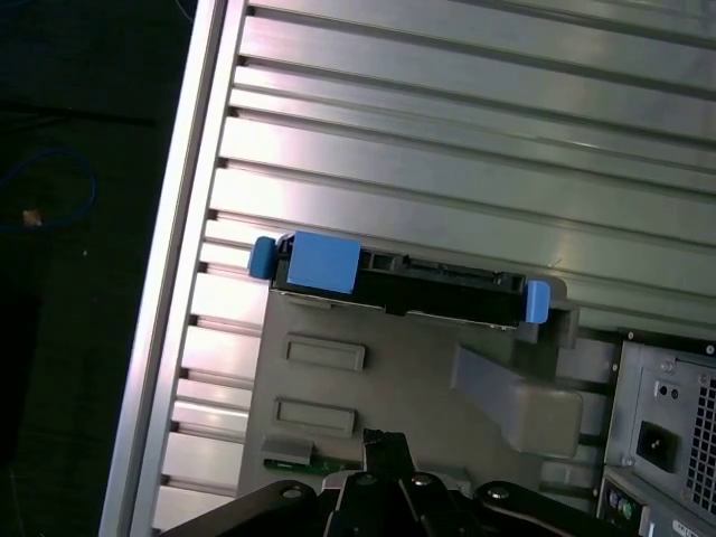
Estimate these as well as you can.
Operator: Estimate the true distance between the holder near 392,370 and the disk near 403,285.
Options: 15.9 centimetres | 34.1 centimetres
Robot: 15.9 centimetres
Operator: What's the z-distance of the disk near 403,285 from the camera?
Options: 27.6 centimetres | 17.6 centimetres
Robot: 17.6 centimetres
Operator: What's the depth to the holder near 392,370?
Options: 32.0 centimetres | 56.6 centimetres | 18.1 centimetres
Robot: 32.0 centimetres
Operator: If I drew a straight line from the point at 241,107 to the point at 313,35, how long would it be?
Options: 4.3 centimetres | 1.3 centimetres | 2.4 centimetres | 7.8 centimetres
Robot: 7.8 centimetres
Operator: Is the point at 130,85 nearer the camera than the point at 222,273, or is it the reverse?
Options: the point at 222,273 | the point at 130,85
Robot: the point at 222,273
Operator: Depth reading at the point at 131,172?
Options: 72.1 centimetres | 113.7 centimetres | 179.0 centimetres | 45.8 centimetres
Robot: 113.7 centimetres
Operator: Next, the distance between the point at 397,349 and the point at 222,273.
Options: 14.1 centimetres | 27.2 centimetres
Robot: 14.1 centimetres
Operator: how far away is the point at 442,238 from the camera in this shot
Options: 340.7 centimetres | 156.6 centimetres | 72.0 centimetres | 33.1 centimetres
Robot: 33.1 centimetres
